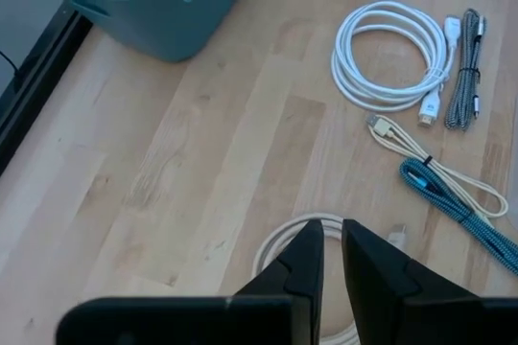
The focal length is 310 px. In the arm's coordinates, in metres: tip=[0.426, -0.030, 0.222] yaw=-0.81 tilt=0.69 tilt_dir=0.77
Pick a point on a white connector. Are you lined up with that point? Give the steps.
White connector: pixel (431, 101)
Where the gripper would land if lowered straight down: (313, 266)
Error right in the image ≈ 0.137 m
Error up in the image ≈ 0.182 m
Image right, in the arm's axes = (cos(yaw), sin(yaw)) = (cos(-0.81), sin(-0.81)) = (0.689, -0.724)
Image up, in the arm's axes = (-sin(yaw), cos(yaw)) = (0.724, 0.689)
Move = error right × image right + error up × image up = 0.137 × (0.689, -0.724) + 0.182 × (0.724, 0.689) = (0.226, 0.026) m
New position = tip + move = (0.426, -0.030) + (0.226, 0.026) = (0.652, -0.004) m
Distance to move = √(0.226² + 0.026²) = 0.227 m
Lined up (within 0.02 m)? 0.227 ≥ 0.02, so no
